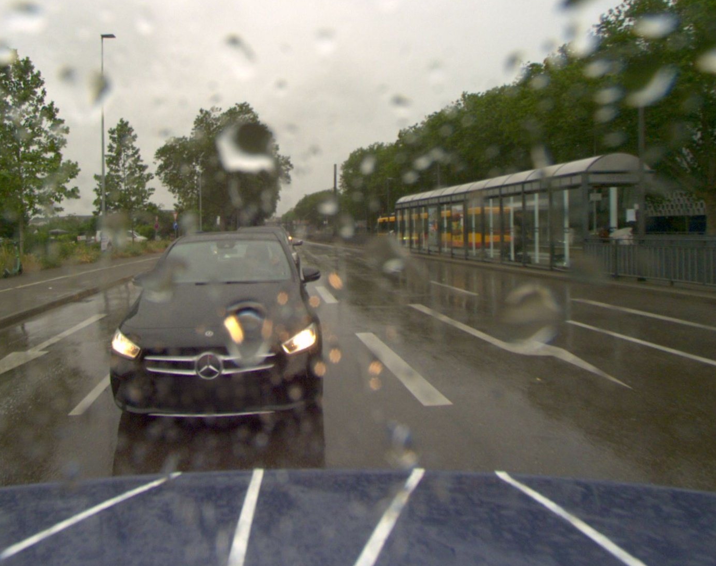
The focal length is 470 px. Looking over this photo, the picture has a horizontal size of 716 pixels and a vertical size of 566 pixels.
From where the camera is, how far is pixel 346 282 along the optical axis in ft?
48.2

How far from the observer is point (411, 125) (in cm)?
6916

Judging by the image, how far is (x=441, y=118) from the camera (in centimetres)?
6086

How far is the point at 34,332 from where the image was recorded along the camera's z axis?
7540 mm

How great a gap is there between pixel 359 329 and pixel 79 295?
25.6 feet

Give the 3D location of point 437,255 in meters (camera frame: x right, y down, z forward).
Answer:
(3.49, -1.37, 24.00)

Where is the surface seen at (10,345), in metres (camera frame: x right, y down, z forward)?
(-5.40, 1.02, 6.55)

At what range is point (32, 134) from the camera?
55.9ft

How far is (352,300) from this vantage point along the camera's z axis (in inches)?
430

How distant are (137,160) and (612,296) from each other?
26.4 meters

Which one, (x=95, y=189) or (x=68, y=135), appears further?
(x=95, y=189)

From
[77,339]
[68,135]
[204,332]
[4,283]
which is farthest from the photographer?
[68,135]

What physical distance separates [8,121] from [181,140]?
4161 cm

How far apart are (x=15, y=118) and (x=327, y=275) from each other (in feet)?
45.6

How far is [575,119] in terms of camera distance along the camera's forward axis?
36.0 meters

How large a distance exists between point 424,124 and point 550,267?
63020 millimetres

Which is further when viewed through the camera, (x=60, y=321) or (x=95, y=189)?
(x=95, y=189)

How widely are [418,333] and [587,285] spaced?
259 inches

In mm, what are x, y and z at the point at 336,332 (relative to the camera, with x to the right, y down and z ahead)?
(-436, 773, 7810)

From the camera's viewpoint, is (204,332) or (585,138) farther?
(585,138)

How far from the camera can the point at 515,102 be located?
44.8m

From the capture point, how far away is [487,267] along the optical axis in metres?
17.4

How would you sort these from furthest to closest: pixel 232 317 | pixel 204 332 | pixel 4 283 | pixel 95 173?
pixel 95 173
pixel 4 283
pixel 232 317
pixel 204 332
